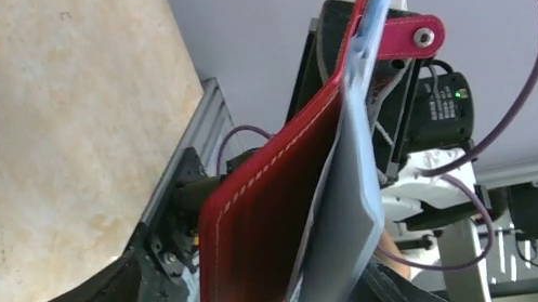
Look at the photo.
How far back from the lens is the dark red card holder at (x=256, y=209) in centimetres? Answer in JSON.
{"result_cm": 11.8}

